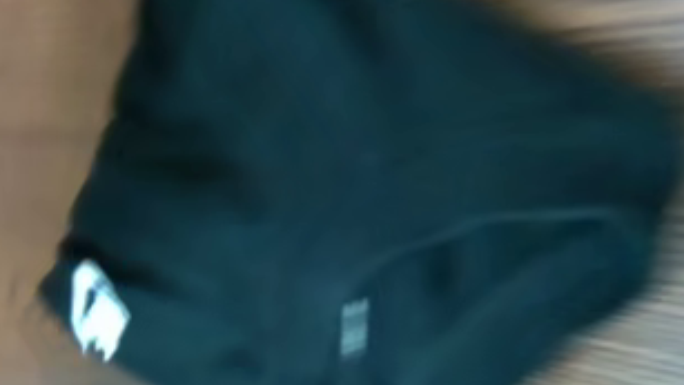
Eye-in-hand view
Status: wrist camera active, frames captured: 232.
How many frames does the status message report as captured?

The status message reports 232 captured frames.

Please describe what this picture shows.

The picture is a blurred close view of a dark item, apparently a garment, with a small pale label and a bright white patch, lying on a brown surface.

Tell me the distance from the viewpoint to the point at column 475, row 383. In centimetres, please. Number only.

18.0

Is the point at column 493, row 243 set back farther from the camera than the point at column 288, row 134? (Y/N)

N.

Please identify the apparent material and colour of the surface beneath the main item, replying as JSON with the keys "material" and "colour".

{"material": "wood", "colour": "brown"}

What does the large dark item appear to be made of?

Soft fabric

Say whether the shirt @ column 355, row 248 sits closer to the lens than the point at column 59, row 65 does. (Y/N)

Y.

